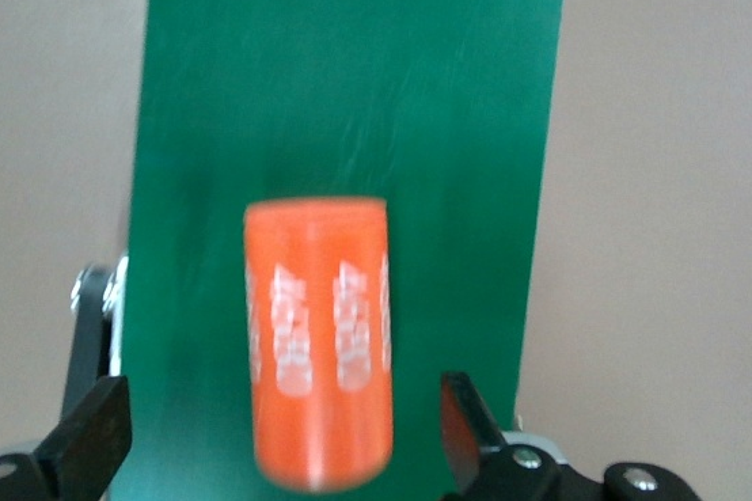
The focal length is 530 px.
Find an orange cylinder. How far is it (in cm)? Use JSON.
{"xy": [315, 251], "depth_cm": 15.3}
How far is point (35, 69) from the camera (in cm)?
24.7
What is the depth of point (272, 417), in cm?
16.0
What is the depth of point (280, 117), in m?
0.185
